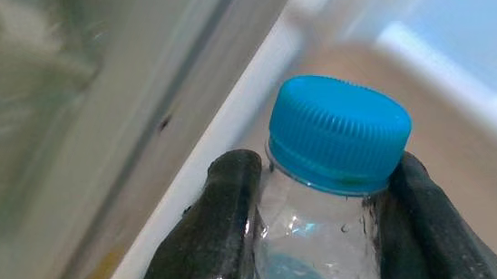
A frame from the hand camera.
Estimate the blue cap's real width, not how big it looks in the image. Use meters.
0.029 metres.
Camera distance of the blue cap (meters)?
0.071 metres.
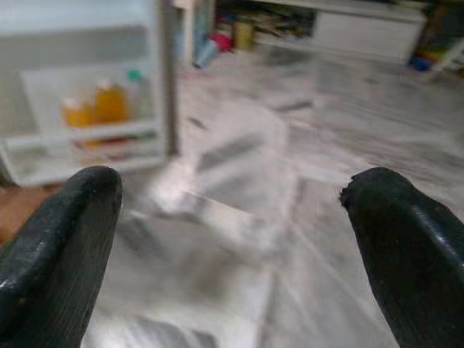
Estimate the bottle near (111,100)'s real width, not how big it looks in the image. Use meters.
0.070 metres.
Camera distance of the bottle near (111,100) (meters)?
0.805 metres.
